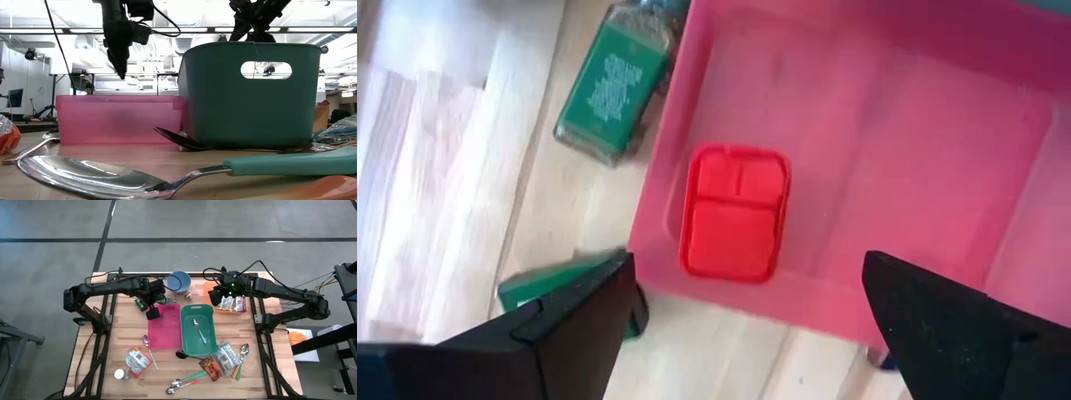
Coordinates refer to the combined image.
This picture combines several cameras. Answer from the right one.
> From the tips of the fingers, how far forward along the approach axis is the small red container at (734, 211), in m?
I'd say 0.059 m.
